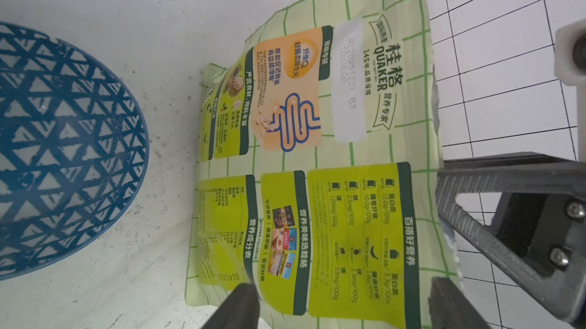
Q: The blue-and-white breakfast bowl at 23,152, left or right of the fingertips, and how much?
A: Roughly 0.189 m left for the blue-and-white breakfast bowl at 23,152.
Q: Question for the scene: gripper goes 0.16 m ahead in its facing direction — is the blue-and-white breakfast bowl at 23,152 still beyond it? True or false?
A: false
